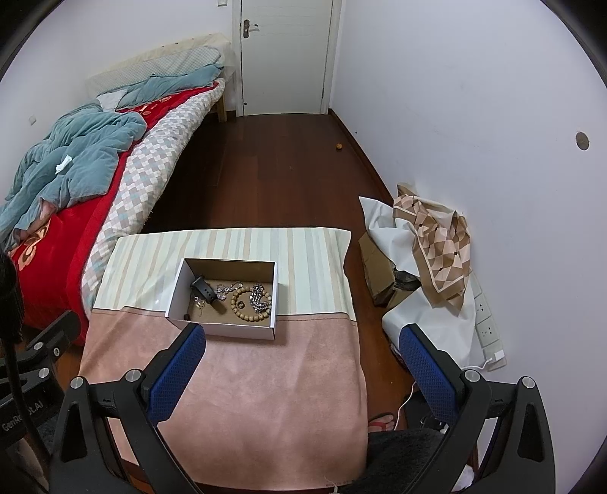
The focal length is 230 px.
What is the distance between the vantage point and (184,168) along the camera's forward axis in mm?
1427

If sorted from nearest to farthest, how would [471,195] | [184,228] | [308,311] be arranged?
[308,311] < [471,195] < [184,228]

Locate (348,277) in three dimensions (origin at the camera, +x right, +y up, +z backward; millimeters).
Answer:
(203, -83, -1002)

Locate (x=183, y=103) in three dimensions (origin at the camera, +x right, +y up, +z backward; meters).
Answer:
(-0.723, 0.946, -1.065)

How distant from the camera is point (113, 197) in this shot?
541mm

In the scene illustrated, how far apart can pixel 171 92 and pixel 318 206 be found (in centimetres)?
143.5

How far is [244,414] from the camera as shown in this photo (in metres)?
0.31

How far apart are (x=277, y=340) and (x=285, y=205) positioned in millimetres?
950

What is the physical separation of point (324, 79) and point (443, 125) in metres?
1.67

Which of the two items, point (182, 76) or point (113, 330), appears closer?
point (113, 330)

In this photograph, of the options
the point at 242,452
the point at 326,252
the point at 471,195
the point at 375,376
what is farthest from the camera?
the point at 375,376

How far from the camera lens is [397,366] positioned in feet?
2.54

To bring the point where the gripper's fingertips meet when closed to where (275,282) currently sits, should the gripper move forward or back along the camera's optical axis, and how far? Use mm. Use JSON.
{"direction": "forward", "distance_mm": 252}

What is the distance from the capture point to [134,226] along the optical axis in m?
0.55

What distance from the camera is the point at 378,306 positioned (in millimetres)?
922

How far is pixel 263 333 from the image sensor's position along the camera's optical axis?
359mm

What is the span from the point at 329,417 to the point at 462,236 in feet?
2.40

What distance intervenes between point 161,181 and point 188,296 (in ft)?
1.68

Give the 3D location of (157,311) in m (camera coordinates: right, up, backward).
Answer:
(-0.291, -0.108, -0.400)

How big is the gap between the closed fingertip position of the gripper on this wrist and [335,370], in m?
0.29

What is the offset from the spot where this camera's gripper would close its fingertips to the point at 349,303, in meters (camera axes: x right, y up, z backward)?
(0.100, -0.059, -0.352)

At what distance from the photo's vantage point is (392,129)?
1070mm

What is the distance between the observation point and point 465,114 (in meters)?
0.55

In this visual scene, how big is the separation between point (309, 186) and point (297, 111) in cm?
129.6

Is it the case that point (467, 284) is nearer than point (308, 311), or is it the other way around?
point (308, 311)

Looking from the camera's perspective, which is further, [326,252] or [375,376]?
[375,376]

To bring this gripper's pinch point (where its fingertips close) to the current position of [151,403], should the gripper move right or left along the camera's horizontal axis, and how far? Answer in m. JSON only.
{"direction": "left", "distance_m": 0.053}
